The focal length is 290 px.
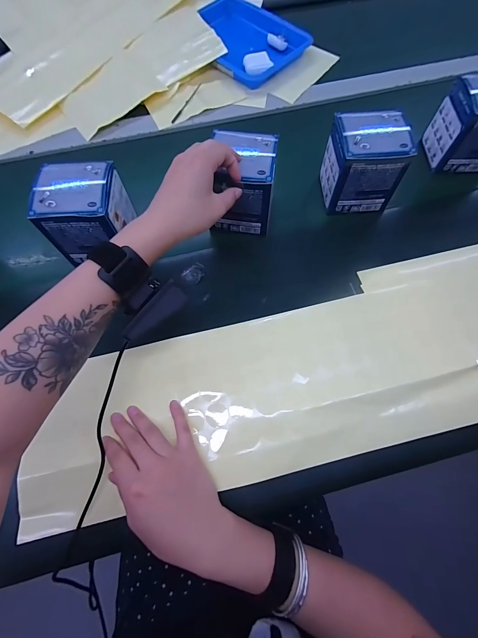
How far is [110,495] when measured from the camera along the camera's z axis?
0.936ft

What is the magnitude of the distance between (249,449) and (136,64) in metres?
0.667

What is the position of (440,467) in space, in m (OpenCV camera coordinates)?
(0.720, 0.528, 1.037)

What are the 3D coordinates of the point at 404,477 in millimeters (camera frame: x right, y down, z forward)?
(618, 590, 1084)

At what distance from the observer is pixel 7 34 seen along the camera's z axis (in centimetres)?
56.8

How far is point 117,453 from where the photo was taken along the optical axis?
27.9cm

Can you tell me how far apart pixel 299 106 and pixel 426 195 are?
0.261 metres

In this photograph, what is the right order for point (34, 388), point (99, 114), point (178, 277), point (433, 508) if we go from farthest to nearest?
point (433, 508) > point (99, 114) > point (178, 277) > point (34, 388)

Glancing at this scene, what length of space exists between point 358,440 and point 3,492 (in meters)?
0.298

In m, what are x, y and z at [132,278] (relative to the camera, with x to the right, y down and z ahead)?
(-0.092, -0.035, 0.249)

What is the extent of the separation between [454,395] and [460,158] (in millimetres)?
339

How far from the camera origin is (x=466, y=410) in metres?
0.302

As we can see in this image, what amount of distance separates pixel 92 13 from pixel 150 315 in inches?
26.59

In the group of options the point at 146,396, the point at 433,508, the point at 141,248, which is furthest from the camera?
the point at 433,508

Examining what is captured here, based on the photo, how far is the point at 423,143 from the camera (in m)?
0.462

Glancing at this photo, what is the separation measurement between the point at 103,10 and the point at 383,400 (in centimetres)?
83.9

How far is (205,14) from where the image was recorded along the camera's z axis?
557 millimetres

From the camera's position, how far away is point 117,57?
531 millimetres

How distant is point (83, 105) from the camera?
1.634 feet

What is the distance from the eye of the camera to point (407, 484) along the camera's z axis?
1.077 metres

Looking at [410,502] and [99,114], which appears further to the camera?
[410,502]

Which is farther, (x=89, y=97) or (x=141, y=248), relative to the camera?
(x=89, y=97)

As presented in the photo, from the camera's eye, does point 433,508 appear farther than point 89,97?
Yes
